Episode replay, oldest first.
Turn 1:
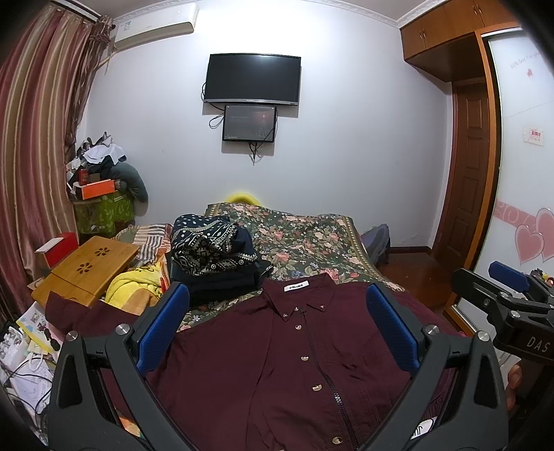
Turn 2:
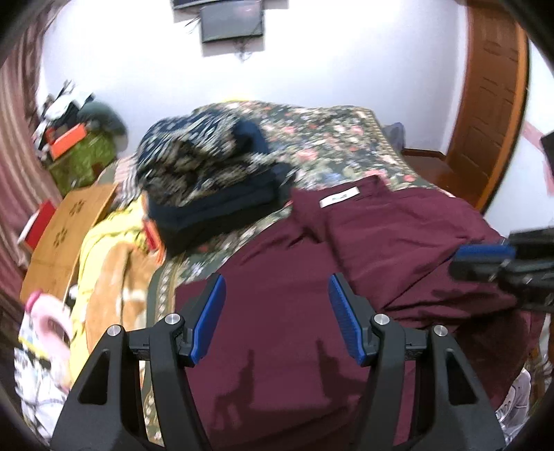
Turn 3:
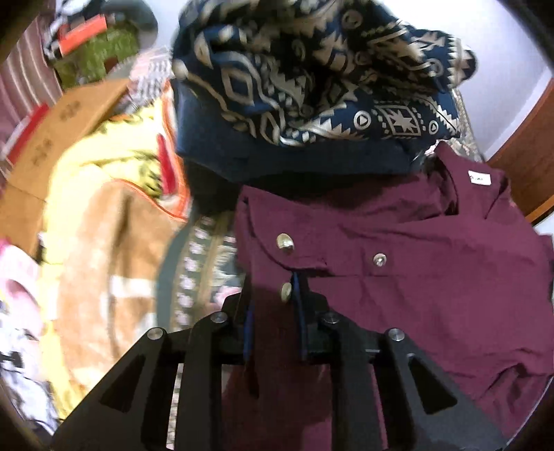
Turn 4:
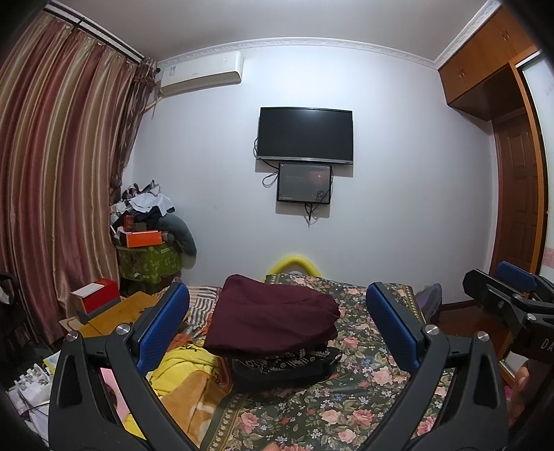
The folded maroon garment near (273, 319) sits 41 cm from the camera.
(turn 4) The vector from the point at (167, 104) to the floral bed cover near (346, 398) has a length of 244 cm.
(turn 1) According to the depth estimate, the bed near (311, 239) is 91 cm from the camera.
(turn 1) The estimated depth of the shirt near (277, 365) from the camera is 30 cm.
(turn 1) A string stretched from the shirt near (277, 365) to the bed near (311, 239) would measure 65 cm.
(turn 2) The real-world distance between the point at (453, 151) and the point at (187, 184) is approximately 244 cm.
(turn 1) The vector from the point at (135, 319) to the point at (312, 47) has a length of 207 cm.
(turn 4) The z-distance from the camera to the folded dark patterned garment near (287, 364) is 41 cm.
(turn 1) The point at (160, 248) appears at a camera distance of 101 cm.
